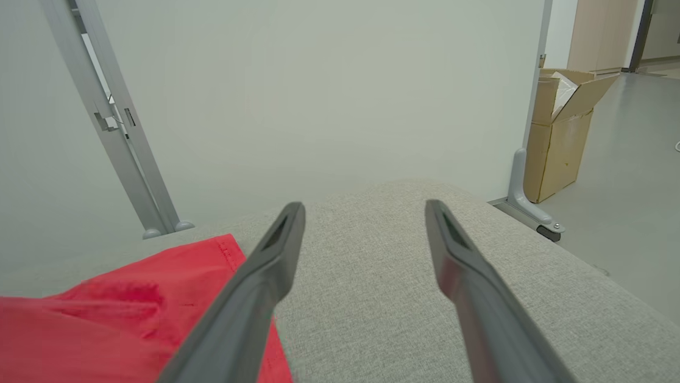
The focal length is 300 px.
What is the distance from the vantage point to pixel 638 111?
6.241 ft

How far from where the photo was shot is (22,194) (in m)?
0.587

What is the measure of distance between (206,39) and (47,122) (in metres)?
0.326

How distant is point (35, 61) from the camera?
0.511 m

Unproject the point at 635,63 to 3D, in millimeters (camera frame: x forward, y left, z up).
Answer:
(2906, -3122, 1358)

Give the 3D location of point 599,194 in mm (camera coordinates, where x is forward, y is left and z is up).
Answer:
(1143, -1044, -14)

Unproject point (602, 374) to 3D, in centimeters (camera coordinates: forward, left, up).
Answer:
(18.8, -17.5, -12.2)

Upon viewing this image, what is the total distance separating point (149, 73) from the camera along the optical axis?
566 mm

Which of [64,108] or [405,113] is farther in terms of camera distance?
[405,113]

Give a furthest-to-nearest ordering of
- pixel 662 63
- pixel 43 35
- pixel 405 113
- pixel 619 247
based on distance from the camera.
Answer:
pixel 662 63 > pixel 619 247 > pixel 405 113 > pixel 43 35

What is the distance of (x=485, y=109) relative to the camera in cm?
78.7

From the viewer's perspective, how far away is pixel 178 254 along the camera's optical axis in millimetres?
318

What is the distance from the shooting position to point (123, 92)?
56.7cm

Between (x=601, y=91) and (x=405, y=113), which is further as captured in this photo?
(x=601, y=91)

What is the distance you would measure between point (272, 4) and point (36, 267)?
55.2 centimetres

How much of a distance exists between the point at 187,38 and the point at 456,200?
55.4 cm

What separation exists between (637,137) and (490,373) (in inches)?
87.97

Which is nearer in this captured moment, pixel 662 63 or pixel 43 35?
pixel 43 35

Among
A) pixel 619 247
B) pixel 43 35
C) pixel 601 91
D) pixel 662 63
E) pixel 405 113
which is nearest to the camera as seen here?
pixel 43 35

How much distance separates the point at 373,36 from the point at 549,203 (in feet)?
3.099

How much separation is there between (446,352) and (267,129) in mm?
565

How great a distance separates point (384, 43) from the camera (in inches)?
25.66

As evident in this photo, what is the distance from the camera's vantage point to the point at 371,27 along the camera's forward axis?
0.632 metres
